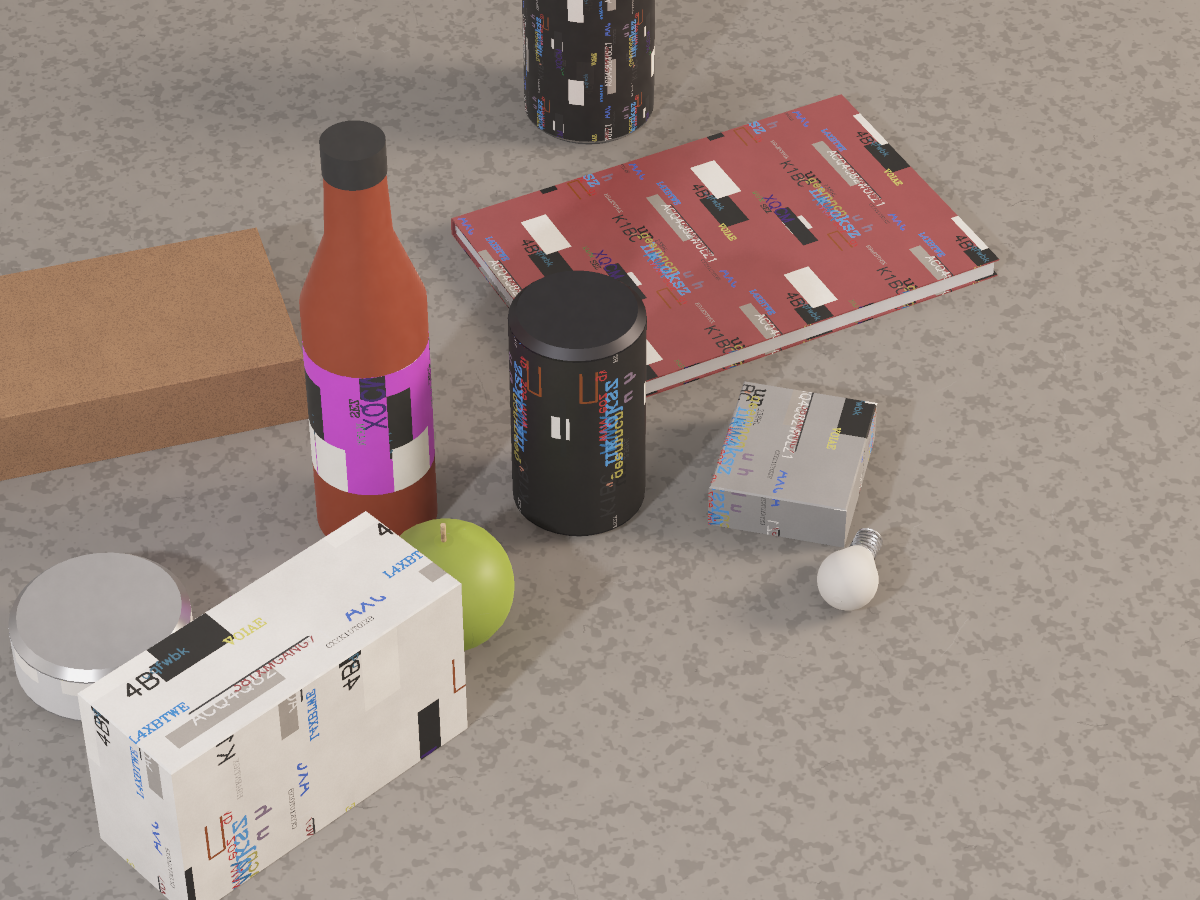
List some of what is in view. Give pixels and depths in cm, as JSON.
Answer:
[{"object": "book", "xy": [741, 238], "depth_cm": 176.7}, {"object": "bulb", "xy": [851, 572], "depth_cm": 155.6}]

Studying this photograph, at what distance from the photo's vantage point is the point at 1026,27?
6.333 ft

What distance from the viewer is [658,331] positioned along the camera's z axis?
1.71 metres

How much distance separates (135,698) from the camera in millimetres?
1402

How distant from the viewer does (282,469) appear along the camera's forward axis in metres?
1.65

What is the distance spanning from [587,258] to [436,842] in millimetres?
405

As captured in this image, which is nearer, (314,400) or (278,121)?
(314,400)

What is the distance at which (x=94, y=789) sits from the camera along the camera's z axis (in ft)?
4.74

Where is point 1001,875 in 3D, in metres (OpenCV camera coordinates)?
(0.178, 0.189, 1.453)

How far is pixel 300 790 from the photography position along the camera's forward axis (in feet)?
4.74

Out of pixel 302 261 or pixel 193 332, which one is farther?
pixel 302 261

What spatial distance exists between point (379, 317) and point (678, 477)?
210 millimetres

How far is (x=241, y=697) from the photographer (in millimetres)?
1403

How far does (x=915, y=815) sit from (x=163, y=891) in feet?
1.11

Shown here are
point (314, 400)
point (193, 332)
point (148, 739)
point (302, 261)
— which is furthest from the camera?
point (302, 261)

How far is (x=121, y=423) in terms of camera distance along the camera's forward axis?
164.2cm

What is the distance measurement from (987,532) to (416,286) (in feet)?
1.03

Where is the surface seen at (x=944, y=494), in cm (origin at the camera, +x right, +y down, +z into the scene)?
(17.2, 2.2, 163.5)
